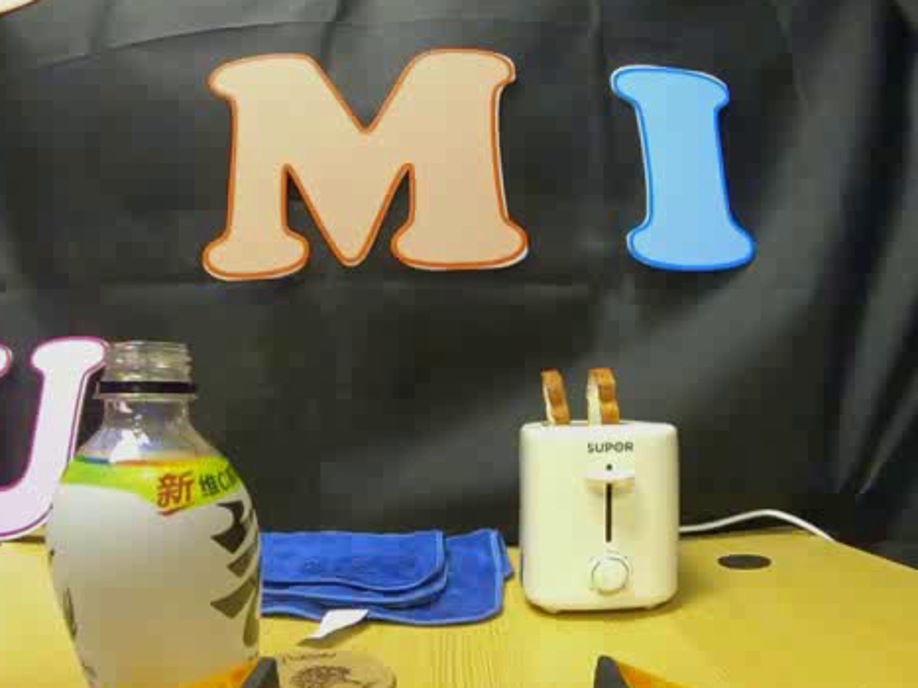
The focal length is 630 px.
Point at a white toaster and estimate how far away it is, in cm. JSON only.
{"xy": [598, 510], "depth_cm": 44.1}
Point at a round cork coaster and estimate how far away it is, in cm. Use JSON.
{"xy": [335, 683], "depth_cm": 33.5}
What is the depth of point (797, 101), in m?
0.633
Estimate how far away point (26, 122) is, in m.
0.634
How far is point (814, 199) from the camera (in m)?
0.625
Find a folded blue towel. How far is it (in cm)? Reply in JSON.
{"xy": [368, 571], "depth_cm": 51.9}
